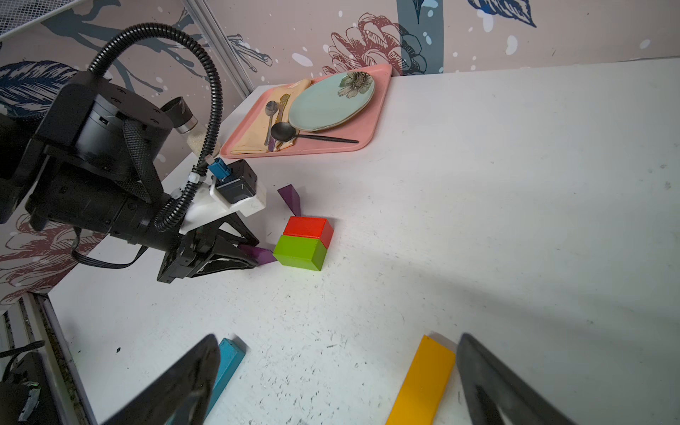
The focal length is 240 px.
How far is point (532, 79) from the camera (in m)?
0.38
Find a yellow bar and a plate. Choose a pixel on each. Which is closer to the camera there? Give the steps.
Yellow bar: at (416, 404), depth ≈ 19.2 cm
Plate: at (334, 99), depth ≈ 53.5 cm
Depths: 19.2 < 53.5
Closer: yellow bar
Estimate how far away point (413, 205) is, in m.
0.32
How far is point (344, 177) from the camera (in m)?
0.40
